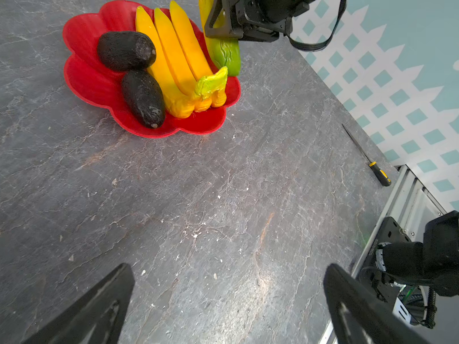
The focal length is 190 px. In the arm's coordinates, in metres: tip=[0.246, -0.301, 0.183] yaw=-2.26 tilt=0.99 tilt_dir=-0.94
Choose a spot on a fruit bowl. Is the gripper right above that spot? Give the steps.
Fruit bowl: at (93, 81)
Where the gripper would land: (174, 276)
Gap right in the picture: about -0.141 m
Gap up in the picture: about 0.223 m
Picture right, in the arm's axes = (cos(yaw), sin(yaw)) = (cos(-2.26), sin(-2.26)) = (-0.636, -0.772)
Picture up, in the arm's axes = (-sin(yaw), cos(yaw)) = (0.772, -0.636)
Move = gap right * picture right + gap up * picture up = -0.141 * (-0.636, -0.772) + 0.223 * (0.772, -0.636) = (0.262, -0.033) m
New position = tip + move = (0.246, -0.301) + (0.262, -0.033) = (0.508, -0.334) m
Distance to move = sqrt(0.262^2 + (-0.033)^2) = 0.264 m
Lined up (within 0.02 m)? 0.264 >= 0.02, so no
